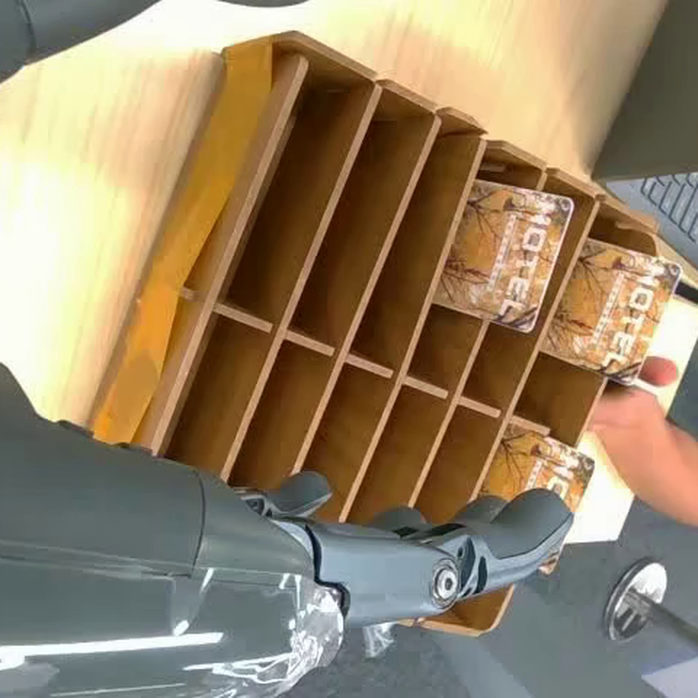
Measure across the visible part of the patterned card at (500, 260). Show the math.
Actual size ≈ 5.1 cm
Edges: (483, 316), (524, 190)
Size in pixels = √((524 - 483)² + (316 - 190)²) = 133 px
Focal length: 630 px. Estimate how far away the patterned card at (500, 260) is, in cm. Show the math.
Depth = focal length × actual size / size in pixels = 630 × 5.1 / 133 = 24.2 cm
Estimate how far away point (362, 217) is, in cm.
24.0
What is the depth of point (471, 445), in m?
0.27
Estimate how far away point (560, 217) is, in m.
0.23
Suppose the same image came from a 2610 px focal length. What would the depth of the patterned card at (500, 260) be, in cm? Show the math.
Depth = focal length × actual size / size in pixels = 2610 × 5.1 / 133 = 100.1 cm
